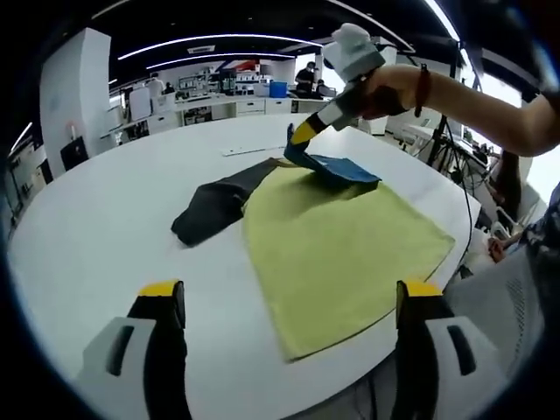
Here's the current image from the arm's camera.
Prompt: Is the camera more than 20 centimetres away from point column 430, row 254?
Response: yep

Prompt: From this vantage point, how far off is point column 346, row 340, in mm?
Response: Close to 153 millimetres.

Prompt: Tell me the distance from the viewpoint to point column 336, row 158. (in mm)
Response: Its depth is about 521 millimetres.

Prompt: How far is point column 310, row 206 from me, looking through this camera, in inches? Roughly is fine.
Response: 13 inches.

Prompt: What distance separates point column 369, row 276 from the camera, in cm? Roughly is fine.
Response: The camera is 22 centimetres from point column 369, row 276.

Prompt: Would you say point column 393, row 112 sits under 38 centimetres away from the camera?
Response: yep

